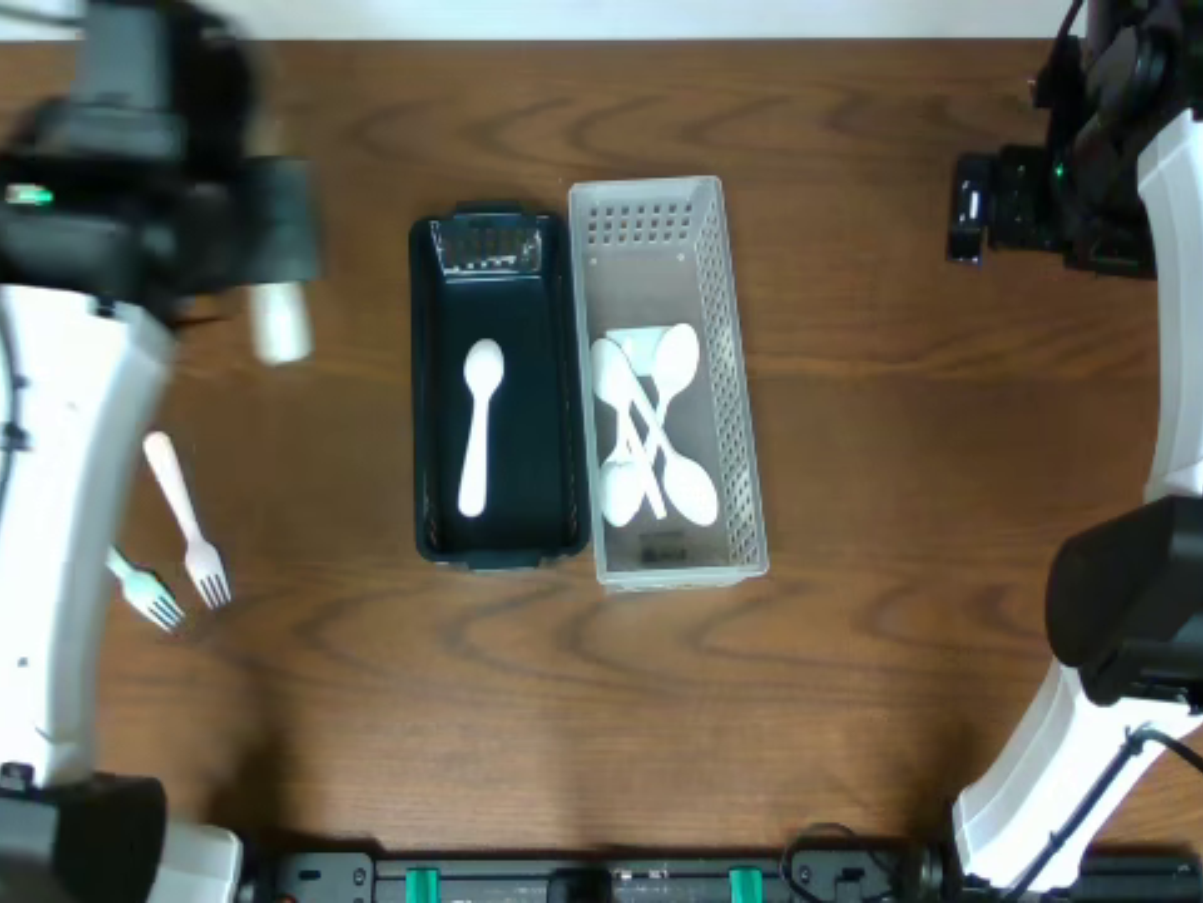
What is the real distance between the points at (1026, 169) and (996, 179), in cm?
1.8
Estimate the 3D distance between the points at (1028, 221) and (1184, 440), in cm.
24.4
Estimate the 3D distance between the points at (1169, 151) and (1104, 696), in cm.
25.0
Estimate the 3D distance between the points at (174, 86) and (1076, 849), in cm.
61.1
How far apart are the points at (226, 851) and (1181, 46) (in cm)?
64.5
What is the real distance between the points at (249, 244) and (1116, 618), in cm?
44.7
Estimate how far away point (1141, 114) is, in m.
0.539
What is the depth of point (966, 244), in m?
0.717
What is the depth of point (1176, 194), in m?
0.513
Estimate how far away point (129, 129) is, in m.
0.486
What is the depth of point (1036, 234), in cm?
68.6
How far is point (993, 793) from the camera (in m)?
0.657
